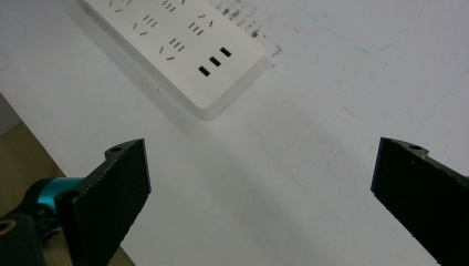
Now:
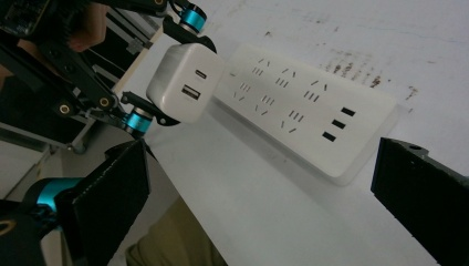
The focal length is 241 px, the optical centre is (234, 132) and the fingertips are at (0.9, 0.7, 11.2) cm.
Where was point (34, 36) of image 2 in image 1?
out of view
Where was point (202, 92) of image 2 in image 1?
out of view
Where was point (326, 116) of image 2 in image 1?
[206, 52]
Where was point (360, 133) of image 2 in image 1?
[230, 73]
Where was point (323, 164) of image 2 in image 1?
[194, 96]
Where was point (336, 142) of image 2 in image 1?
[210, 78]
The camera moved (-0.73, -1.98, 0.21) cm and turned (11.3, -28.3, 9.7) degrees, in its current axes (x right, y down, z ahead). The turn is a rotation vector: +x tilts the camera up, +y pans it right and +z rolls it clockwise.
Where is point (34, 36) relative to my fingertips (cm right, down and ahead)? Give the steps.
Same point in image 1: out of view, so can't triangulate
Estimated depth ≈ 12.8 cm
Right of the camera = (x − centre x) × depth ÷ focal length = (34 − 234) × 12.8 ÷ 241 = -10.6 cm
Down from the camera = (y − centre y) × depth ÷ focal length = (36 − 132) × 12.8 ÷ 241 = -5.1 cm
Offset = (right, down, depth) − fingertips = (-10.6, -5.1, 12.8) − (0.9, 0.7, 11.2) = (-11.5, -5.8, 1.6) cm
Between the fingers? no
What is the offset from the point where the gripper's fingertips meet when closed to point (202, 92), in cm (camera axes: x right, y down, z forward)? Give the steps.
Same point in image 1: out of view, so can't triangulate
Estimated depth ≈ 15.0 cm
Right of the camera = (x − centre x) × depth ÷ focal length = (202 − 234) × 15.0 ÷ 241 = -2.0 cm
Down from the camera = (y − centre y) × depth ÷ focal length = (92 − 132) × 15.0 ÷ 241 = -2.5 cm
Offset = (right, down, depth) − fingertips = (-2.0, -2.5, 15.0) − (0.9, 0.7, 11.2) = (-2.9, -3.2, 3.8) cm
Between the fingers? no
